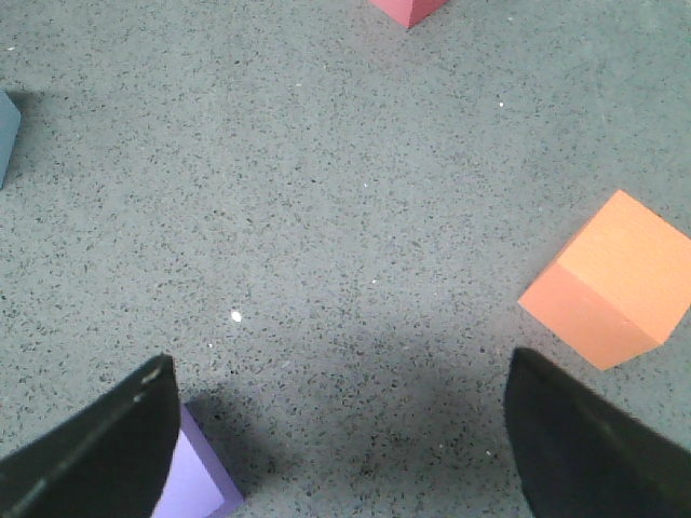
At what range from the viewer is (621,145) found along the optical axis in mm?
374

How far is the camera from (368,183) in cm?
35.0

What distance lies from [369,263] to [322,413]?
93 millimetres

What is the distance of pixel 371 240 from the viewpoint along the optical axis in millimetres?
333

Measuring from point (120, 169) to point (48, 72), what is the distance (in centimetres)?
10.1

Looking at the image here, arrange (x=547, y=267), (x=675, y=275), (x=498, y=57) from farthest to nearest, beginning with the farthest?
1. (x=498, y=57)
2. (x=547, y=267)
3. (x=675, y=275)

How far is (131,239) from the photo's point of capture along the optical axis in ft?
1.069

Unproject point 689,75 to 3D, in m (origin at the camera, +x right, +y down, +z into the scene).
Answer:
(0.263, -0.130, 0.405)

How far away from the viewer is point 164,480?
0.350 ft

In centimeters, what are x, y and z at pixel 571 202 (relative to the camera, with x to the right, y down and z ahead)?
(15.1, -2.9, 35.2)

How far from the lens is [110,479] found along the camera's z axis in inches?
3.31

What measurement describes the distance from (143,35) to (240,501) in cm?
32.6

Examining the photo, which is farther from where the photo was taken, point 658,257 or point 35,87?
point 35,87

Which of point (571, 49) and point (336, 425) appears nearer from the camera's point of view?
point (336, 425)

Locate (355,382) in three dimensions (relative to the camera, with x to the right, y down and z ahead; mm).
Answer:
(8, 76, 295)

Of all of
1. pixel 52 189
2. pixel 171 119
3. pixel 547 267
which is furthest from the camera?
pixel 171 119

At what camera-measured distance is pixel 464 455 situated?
28.2cm

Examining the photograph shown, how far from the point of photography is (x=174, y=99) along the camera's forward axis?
372mm

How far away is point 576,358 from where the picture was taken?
1.006 ft

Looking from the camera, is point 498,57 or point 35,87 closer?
point 35,87

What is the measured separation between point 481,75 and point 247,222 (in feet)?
0.677

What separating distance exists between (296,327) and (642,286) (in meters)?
0.181

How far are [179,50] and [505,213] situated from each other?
0.853ft
